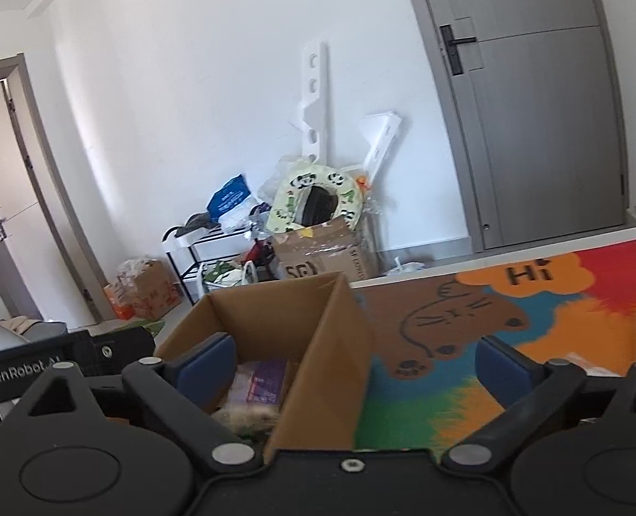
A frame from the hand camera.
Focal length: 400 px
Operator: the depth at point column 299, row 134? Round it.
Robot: 186 cm
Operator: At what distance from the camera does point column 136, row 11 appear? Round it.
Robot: 178 cm
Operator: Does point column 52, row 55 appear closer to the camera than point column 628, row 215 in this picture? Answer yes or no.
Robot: no
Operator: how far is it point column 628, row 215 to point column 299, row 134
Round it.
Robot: 166 cm
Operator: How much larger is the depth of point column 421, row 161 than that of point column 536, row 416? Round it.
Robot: 170 cm
